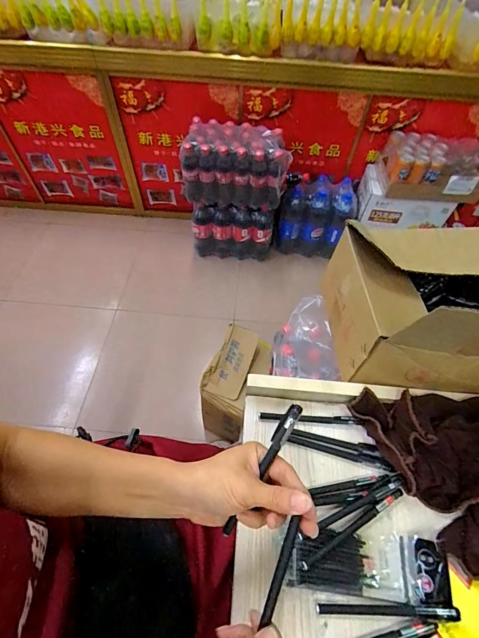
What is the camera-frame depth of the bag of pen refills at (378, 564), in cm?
35.3
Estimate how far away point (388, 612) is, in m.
0.326
